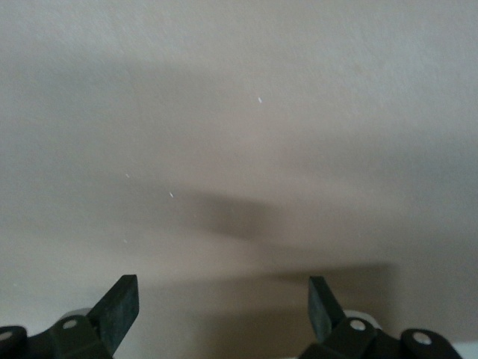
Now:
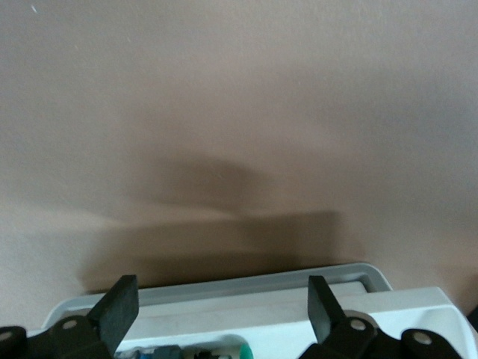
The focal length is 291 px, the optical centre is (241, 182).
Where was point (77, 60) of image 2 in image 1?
[194, 224]
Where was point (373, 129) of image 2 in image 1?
[423, 267]
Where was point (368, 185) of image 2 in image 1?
[424, 310]
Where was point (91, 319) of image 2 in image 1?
on the gripper
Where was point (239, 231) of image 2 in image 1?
hidden
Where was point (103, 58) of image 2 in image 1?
[212, 222]
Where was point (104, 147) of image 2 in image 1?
[204, 281]
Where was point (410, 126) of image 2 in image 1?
[456, 264]
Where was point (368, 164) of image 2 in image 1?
[422, 293]
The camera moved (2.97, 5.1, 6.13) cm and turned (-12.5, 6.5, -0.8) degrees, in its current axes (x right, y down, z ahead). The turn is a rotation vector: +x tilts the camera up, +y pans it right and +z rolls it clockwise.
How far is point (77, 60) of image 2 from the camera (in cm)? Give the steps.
In image 1: (194, 224)
Lens distortion: small
With the camera's turn undone = (194, 224) rotated by (12.5, -6.5, 0.8) degrees = (160, 159)
Shift in y = 159 - 60 = 99 px
Pixels from centre = 159 - 182 = -23 px
Depth = (focal length * move down - pixels from centre * move ahead) / shift = (291 * 5.1 - (-23) * 6.13) / 99 = (1484.1 - (-140.99)) / 99 = 1625.09 / 99 = 16.4 cm
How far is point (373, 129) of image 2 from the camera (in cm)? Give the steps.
In image 1: (423, 267)
Lens distortion: small
With the camera's turn undone = (423, 267) rotated by (12.5, -6.5, 0.8) degrees = (374, 200)
Shift in y = 200 - 129 = 71 px
Pixels from centre = 200 - 182 = 18 px
Depth = (focal length * move down - pixels from centre * move ahead) / shift = (291 * 5.1 - 18 * 6.13) / 71 = (1484.1 - 110.34) / 71 = 1373.76 / 71 = 19.3 cm
